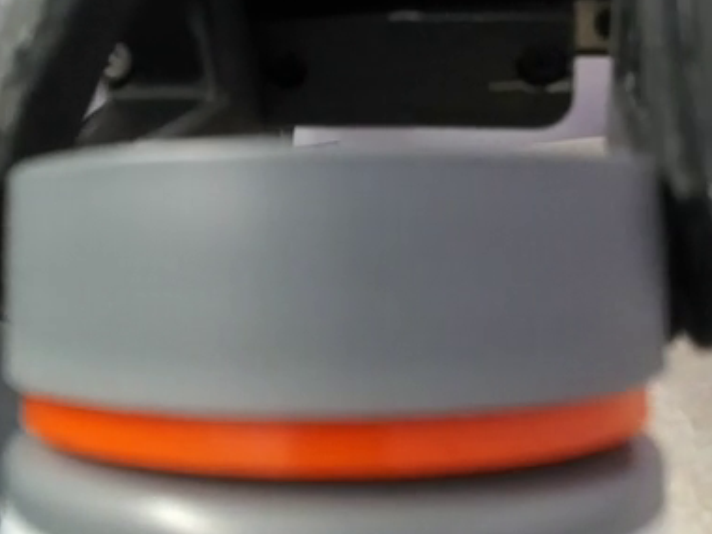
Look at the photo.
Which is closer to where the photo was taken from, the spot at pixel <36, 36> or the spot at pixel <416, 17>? The spot at pixel <36, 36> is the nearer one.
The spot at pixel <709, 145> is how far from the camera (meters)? Close to 0.068 meters.
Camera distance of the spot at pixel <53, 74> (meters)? It's about 0.083 meters away.
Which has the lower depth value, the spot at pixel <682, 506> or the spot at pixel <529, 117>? That's the spot at pixel <529, 117>.
